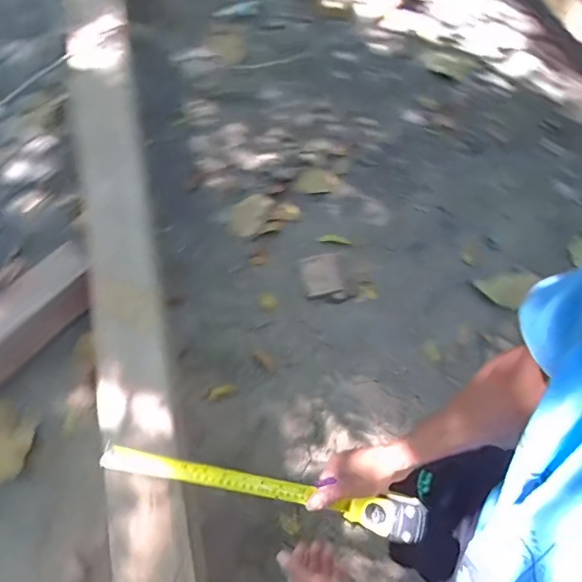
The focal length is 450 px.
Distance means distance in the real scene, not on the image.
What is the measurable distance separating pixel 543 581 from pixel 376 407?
1176 mm

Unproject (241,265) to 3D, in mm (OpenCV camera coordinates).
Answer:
(-179, -94, 1644)

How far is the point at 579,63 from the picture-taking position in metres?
1.965

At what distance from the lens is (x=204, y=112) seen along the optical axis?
6.936ft

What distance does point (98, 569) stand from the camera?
3.910 ft

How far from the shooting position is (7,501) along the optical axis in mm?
1296

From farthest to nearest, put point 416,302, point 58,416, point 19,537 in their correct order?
point 416,302 > point 58,416 > point 19,537

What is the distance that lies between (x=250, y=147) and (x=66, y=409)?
1274mm

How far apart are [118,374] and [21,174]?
51.15 inches

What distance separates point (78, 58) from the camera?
5.893 feet

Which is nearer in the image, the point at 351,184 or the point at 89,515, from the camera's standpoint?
the point at 89,515

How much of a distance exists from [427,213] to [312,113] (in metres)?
0.686

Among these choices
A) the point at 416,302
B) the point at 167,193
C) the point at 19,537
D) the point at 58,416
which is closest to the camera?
the point at 19,537

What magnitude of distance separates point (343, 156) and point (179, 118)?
2.574 ft

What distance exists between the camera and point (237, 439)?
1.412 m

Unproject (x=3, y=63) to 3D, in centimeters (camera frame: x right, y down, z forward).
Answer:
(-139.3, -110.1, 218.7)

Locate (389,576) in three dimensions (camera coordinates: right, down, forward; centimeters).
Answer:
(26.3, 76.3, 120.6)

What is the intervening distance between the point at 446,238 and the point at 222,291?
865 millimetres

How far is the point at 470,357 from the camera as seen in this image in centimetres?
149.3

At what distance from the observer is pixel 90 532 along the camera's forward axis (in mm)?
1242

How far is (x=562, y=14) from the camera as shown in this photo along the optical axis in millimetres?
2074

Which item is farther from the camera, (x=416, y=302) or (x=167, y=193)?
(x=167, y=193)

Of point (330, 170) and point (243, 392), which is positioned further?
point (330, 170)
